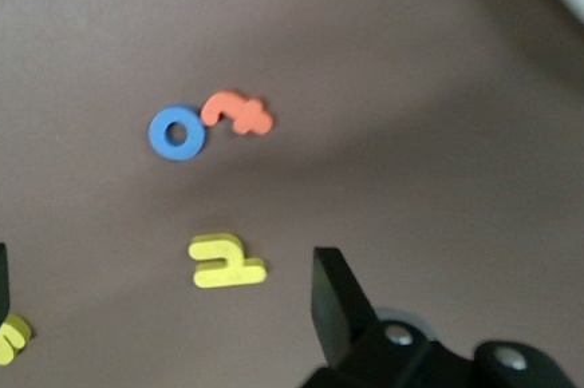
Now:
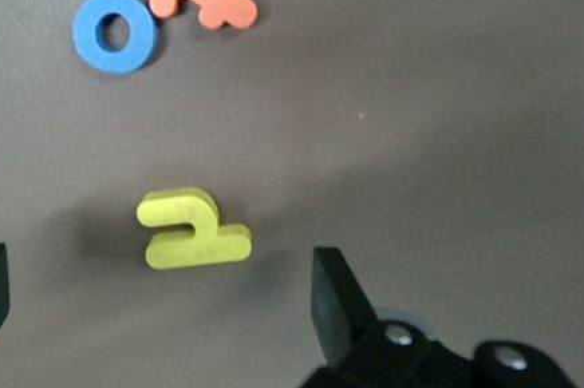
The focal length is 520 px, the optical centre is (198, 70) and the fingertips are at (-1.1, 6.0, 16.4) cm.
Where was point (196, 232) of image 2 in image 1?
[228, 263]
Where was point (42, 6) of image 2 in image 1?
[128, 115]
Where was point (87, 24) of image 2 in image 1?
[159, 128]
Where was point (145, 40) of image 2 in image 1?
[197, 140]
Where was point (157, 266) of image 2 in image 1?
[201, 286]
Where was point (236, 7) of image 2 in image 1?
[258, 120]
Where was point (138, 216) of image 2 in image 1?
[189, 252]
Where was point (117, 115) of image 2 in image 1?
[177, 186]
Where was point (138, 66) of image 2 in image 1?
[192, 156]
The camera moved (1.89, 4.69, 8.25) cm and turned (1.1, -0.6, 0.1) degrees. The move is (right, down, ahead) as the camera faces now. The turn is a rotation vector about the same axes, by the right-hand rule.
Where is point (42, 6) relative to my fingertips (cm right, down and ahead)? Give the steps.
In image 1: (128, 115)
Lens distortion: small
With the camera's turn undone = (128, 115) rotated by (-1.1, 0.6, -0.1) degrees = (133, 125)
Parallax in y = 125 - 6 = 119 px
Pixels from centre = 125 - 70 = 55 px
Depth = (focal length * move down - pixels from centre * move ahead) / parallax = (520 * 4.69 - 55 * 8.25) / 119 = (2438.8 - 453.75) / 119 = 1985.05 / 119 = 16.7 cm
Right of the camera = (x - centre x) * depth / focal length = (42 - 198) * 16.7 / 520 = -5.0 cm
Down from the camera = (y - centre y) * depth / focal length = (6 - 70) * 16.7 / 520 = -2.1 cm
Offset = (right, down, depth) - fingertips = (-5.0, -2.1, 16.7) - (-1.1, 6.0, 16.4) = (-3.9, -8.1, 0.3) cm
Would closing now pinch that exact spot? no
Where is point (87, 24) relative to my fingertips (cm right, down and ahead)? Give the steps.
In image 1: (159, 128)
Lens distortion: small
With the camera's turn undone = (159, 128) rotated by (-1.1, 0.6, -0.1) degrees = (164, 138)
Parallax in y = 138 - 24 = 114 px
Pixels from centre = 138 - 70 = 68 px
Depth = (focal length * move down - pixels from centre * move ahead) / parallax = (520 * 4.69 - 68 * 8.25) / 114 = (2438.8 - 561) / 114 = 1877.8 / 114 = 16.5 cm
Right of the camera = (x - centre x) * depth / focal length = (87 - 198) * 16.5 / 520 = -3.5 cm
Down from the camera = (y - centre y) * depth / focal length = (24 - 70) * 16.5 / 520 = -1.5 cm
Offset = (right, down, depth) - fingertips = (-3.5, -1.5, 16.5) - (-1.1, 6.0, 16.4) = (-2.4, -7.5, 0.1) cm
Would closing now pinch that exact spot? no
